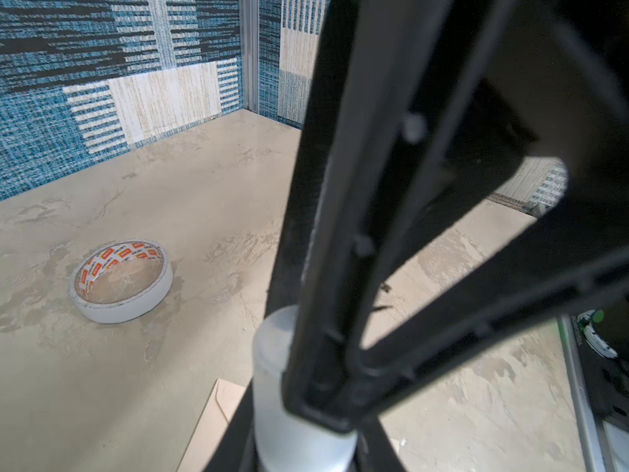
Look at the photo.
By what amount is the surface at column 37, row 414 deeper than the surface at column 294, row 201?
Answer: By about 14.1 centimeters.
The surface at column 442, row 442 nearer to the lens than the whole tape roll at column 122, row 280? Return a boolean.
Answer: true
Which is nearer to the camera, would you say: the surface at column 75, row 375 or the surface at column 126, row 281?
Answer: Going with the surface at column 75, row 375.
